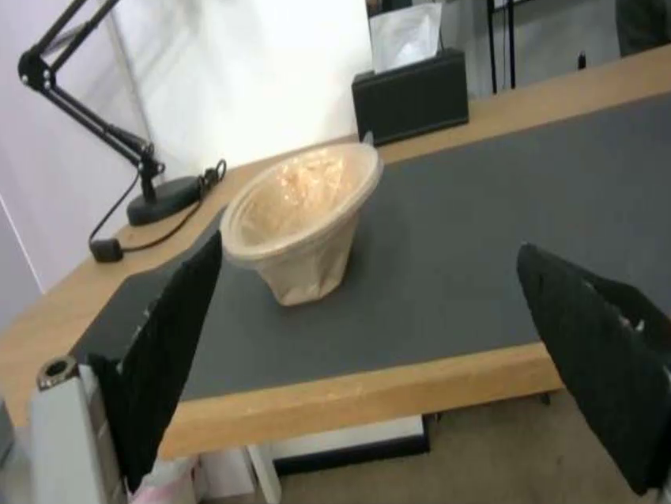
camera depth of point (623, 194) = 0.359 metres
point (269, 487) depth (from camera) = 1.179 metres
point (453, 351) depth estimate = 0.266 metres
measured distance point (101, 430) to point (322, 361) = 0.229 metres
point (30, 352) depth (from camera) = 0.432 metres
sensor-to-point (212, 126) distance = 0.879 metres
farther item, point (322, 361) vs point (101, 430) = Point (322, 361)
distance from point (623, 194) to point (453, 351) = 0.231 metres
